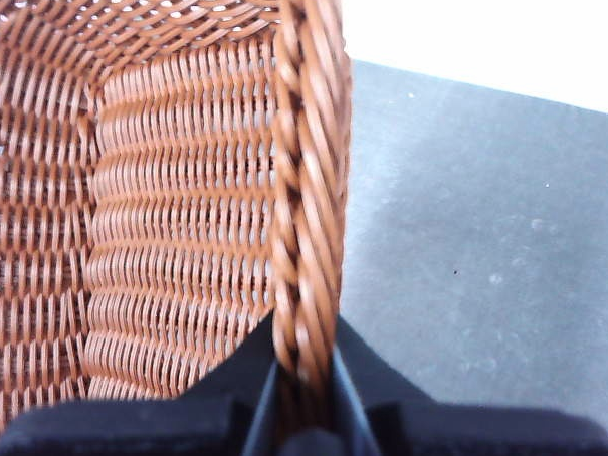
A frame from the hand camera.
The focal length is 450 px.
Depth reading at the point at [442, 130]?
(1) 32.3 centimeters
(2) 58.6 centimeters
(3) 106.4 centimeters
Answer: 2
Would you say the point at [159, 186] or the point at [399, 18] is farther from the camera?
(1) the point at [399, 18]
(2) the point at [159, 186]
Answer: 1
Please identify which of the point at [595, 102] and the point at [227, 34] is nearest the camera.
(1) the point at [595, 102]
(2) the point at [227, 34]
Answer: 2
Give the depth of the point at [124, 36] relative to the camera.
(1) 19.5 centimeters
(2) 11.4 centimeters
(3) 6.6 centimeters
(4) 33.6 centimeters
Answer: 1
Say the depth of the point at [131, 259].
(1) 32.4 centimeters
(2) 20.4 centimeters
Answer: 2
